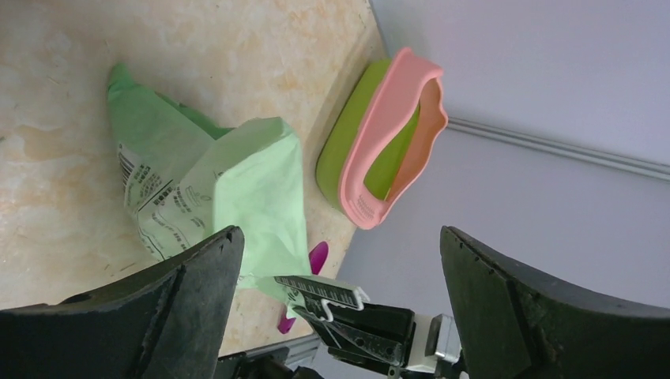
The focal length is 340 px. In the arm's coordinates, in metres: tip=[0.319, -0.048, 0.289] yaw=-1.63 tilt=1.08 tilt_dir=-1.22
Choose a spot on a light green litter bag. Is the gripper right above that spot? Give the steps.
Light green litter bag: pixel (212, 178)
Where the gripper would land: (44, 127)
Gap right in the image: about 0.020 m
Gap up in the image: about -0.009 m
Image right, in the arm's axes = (cos(yaw), sin(yaw)) = (cos(-1.63), sin(-1.63)) = (-0.059, -0.998)
Image up, in the arm's axes = (-sin(yaw), cos(yaw)) = (0.998, -0.059)
Move = gap right * image right + gap up * image up = 0.020 * (-0.059, -0.998) + (-0.009) * (0.998, -0.059) = (-0.010, -0.019) m
Target = tip + move = (0.319, -0.048) + (-0.010, -0.019) = (0.309, -0.067) m
Length of the move = sqrt((-0.010)^2 + (-0.019)^2) = 0.021 m
Lined up (within 0.02 m)? 0.021 >= 0.02, so no
